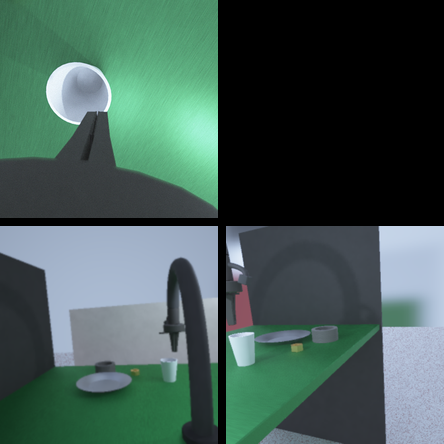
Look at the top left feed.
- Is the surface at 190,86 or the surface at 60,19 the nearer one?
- The surface at 60,19, it seems.
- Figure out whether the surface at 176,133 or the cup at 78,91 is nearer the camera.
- The cup at 78,91, it seems.
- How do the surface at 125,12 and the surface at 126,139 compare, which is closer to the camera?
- The closer one is the surface at 125,12.
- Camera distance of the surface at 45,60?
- Somewhere near 214 mm.
